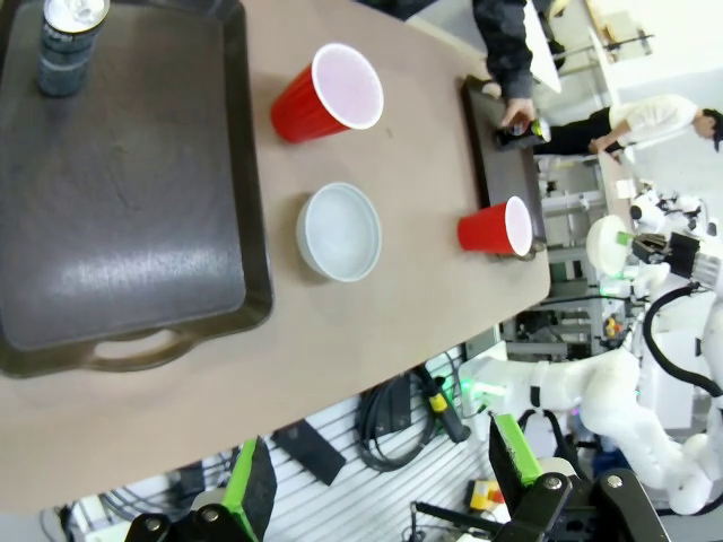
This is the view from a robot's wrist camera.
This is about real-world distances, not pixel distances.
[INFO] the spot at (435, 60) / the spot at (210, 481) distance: 34.3 inches
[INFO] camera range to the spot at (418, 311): 26.4 inches
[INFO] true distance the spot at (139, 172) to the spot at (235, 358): 8.8 inches
